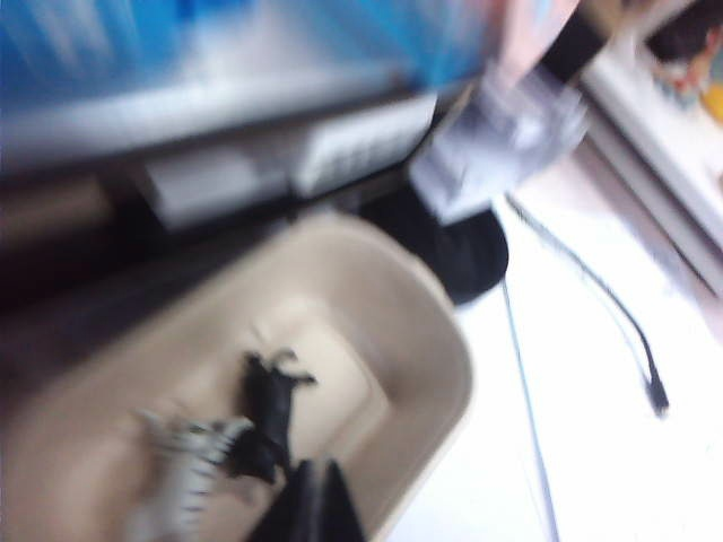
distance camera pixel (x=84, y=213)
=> Approximately 18.4 centimetres.
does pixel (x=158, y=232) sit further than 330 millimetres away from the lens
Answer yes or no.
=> No.
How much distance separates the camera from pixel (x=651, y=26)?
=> Approximately 45.8 centimetres.
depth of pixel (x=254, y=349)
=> Approximately 23.4 centimetres.
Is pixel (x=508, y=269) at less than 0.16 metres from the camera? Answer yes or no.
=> No.
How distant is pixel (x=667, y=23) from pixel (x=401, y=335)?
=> Approximately 42.4 centimetres.
